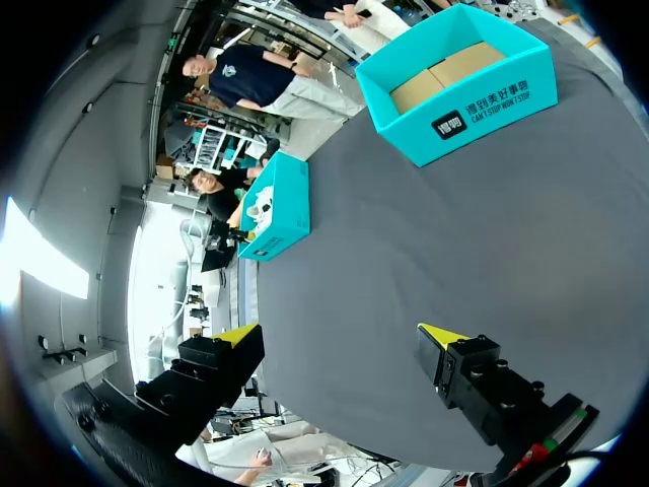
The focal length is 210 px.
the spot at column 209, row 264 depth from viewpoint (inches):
57.4
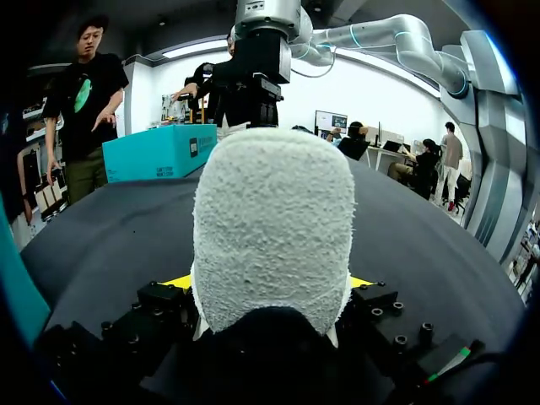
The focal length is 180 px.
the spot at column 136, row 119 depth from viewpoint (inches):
93.0
